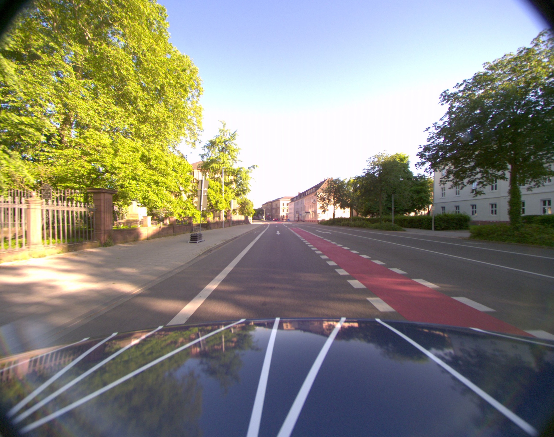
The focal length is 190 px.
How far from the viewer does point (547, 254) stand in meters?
8.49

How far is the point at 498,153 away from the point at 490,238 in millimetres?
5106

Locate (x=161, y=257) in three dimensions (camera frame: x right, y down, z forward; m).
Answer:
(-4.80, 1.51, 8.03)

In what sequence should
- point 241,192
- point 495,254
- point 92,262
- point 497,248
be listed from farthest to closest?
1. point 241,192
2. point 497,248
3. point 495,254
4. point 92,262

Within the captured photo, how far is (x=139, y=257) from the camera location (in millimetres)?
7915

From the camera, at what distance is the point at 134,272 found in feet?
19.8

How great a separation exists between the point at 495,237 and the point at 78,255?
21663 millimetres

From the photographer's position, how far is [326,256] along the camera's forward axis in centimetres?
803

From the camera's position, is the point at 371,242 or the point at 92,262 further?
the point at 371,242

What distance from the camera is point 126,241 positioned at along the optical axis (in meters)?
10.5

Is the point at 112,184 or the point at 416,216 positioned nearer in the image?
the point at 112,184

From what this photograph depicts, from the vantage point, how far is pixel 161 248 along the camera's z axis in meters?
9.73

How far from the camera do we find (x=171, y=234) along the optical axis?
1484 cm

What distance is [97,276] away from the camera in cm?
553

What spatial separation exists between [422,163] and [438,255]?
11.3m

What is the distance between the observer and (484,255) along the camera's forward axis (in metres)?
8.01

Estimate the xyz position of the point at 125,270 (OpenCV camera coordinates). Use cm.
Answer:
(-484, 159, 618)

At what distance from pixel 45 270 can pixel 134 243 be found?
5.45 m

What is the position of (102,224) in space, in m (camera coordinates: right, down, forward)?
(-8.08, 0.18, 8.95)

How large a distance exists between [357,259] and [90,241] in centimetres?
1168

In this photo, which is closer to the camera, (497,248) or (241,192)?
(497,248)

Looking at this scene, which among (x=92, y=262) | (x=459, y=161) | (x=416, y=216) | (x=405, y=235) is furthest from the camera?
(x=416, y=216)

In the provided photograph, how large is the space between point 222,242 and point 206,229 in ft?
36.4
